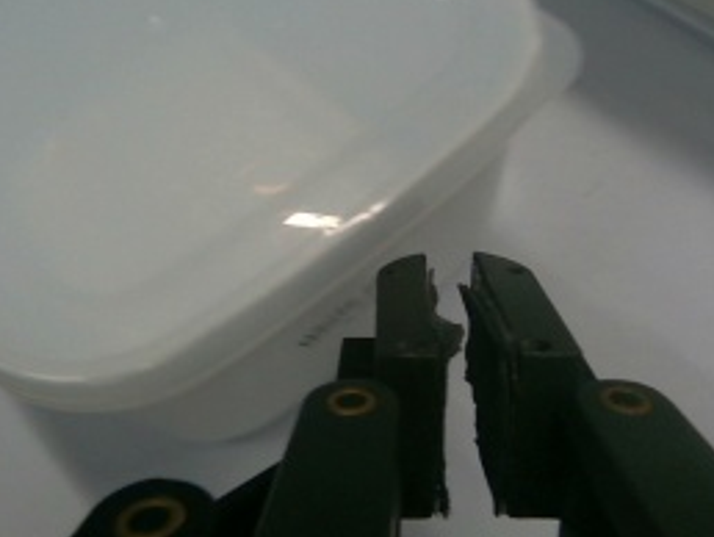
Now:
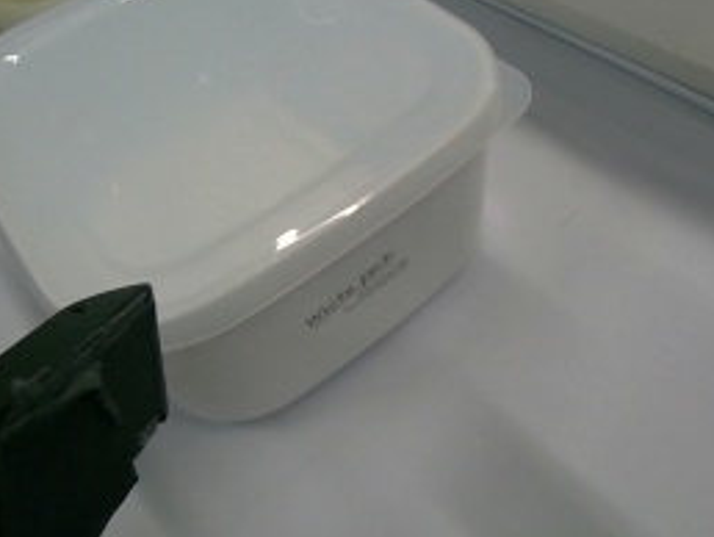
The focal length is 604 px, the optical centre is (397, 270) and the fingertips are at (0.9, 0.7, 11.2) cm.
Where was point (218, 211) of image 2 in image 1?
[197, 199]
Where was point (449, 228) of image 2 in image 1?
[470, 210]
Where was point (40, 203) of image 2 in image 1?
out of view
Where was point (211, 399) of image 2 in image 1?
[200, 425]
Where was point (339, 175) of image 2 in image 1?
[352, 163]
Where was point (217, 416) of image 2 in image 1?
[206, 437]
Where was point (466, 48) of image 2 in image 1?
out of view
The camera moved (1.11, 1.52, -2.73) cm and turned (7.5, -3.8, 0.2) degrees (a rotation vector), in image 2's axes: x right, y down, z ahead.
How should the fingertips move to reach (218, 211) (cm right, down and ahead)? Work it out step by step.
In image 1: (197, 199)
Lens distortion: small
With the camera's turn undone = (197, 199) rotated by (-7.5, 3.8, -0.2) degrees = (242, 280)
Disparity in y = 280 - 211 = 69 px
Pixels from centre = 280 - 270 = 10 px
Depth = (focal length · move down - pixels from centre · move ahead) / disparity = (604 · 1.52 - 10 · (-2.73)) / 69 = (918.08 - (-27.3)) / 69 = 945.38 / 69 = 13.7 cm
Right of the camera = (x - centre x) · depth / focal length = (218 - 397) · 13.7 / 604 = -4.1 cm
Down from the camera = (y - centre y) · depth / focal length = (211 - 270) · 13.7 / 604 = -1.3 cm
Offset = (right, down, depth) - fingertips = (-4.1, -1.3, 13.7) - (0.9, 0.7, 11.2) = (-5.0, -2.0, 2.5) cm
Between the fingers? no
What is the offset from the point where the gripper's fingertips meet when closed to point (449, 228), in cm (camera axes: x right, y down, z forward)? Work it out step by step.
In image 1: (470, 210)
Lens distortion: small
With the camera's turn undone = (470, 210) rotated by (-7.5, 3.8, -0.2) degrees = (511, 289)
Disparity in x = 511 - 449 = 62 px
Pixels from centre = 511 - 397 = 114 px
Depth = (focal length · move right - pixels from centre · move ahead) / disparity = (604 · 1.11 - 114 · (-2.73)) / 62 = (670.44 - (-311.22)) / 62 = 981.66 / 62 = 15.8 cm
Right of the camera = (x - centre x) · depth / focal length = (449 - 397) · 15.8 / 604 = 1.4 cm
Down from the camera = (y - centre y) · depth / focal length = (228 - 270) · 15.8 / 604 = -1.1 cm
Offset = (right, down, depth) - fingertips = (1.4, -1.1, 15.8) - (0.9, 0.7, 11.2) = (0.5, -1.8, 4.6) cm
Between the fingers? no
